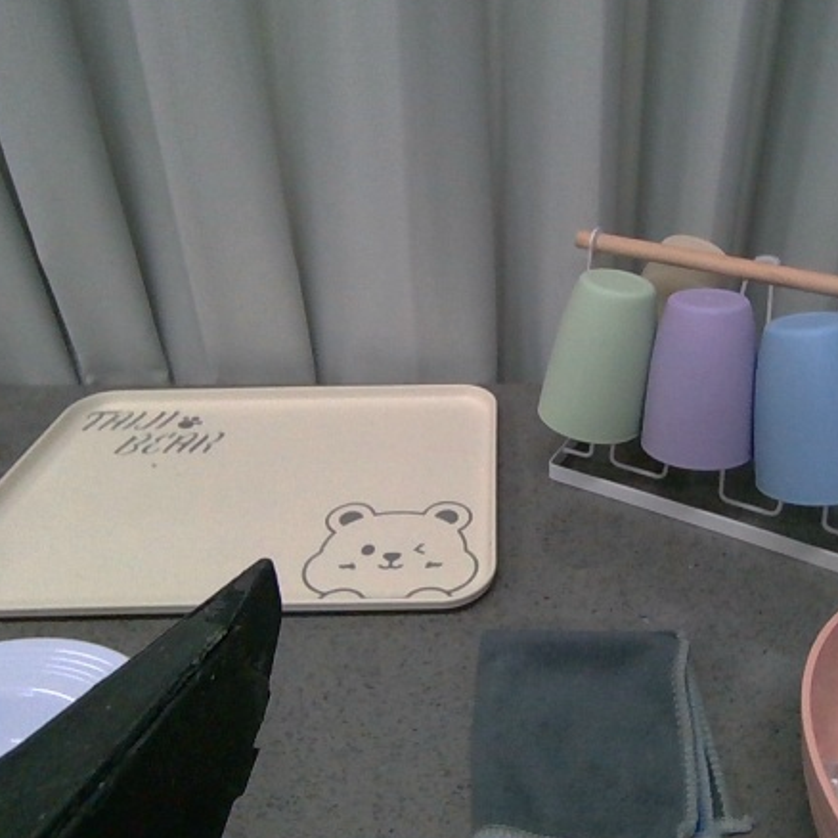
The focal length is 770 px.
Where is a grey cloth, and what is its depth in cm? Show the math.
Position in the image: (594, 749)
Edges: (471, 744), (712, 744)
Size in pixels = 712 − 471 = 241 px
Real size ≈ 12.3 cm
Distance = focal length × real size / size in pixels = 770 × 12.3 / 241 = 39.3 cm
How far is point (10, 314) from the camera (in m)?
0.69
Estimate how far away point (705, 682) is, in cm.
42.8
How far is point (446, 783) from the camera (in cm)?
37.7
